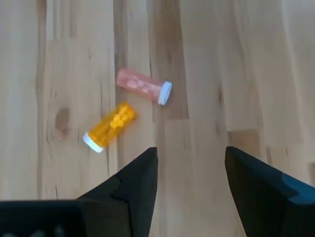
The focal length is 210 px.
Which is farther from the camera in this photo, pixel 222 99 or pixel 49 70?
pixel 49 70

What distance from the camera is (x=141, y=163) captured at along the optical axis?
86 millimetres

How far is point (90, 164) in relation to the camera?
25.3cm

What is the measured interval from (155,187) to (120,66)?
203 millimetres

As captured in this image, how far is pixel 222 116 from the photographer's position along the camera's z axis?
0.249 metres

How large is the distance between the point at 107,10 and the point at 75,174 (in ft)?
0.682

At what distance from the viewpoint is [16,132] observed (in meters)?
0.266

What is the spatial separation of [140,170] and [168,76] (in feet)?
0.647

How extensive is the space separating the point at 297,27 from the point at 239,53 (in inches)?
3.36

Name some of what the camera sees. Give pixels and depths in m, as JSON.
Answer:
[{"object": "pink bottle", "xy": [143, 85], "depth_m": 0.257}, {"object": "orange bottle", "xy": [111, 126], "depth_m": 0.246}]

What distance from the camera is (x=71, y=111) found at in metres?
0.265

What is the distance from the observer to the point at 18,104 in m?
0.271

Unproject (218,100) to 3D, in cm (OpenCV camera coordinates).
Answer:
(7.3, -2.1, 25.2)

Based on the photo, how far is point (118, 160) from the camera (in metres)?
0.251

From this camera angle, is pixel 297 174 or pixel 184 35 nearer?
pixel 297 174

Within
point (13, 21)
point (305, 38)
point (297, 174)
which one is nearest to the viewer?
point (297, 174)

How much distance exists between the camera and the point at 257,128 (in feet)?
0.797

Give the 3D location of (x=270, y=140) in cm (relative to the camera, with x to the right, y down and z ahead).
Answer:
(13.2, 2.6, 24.0)
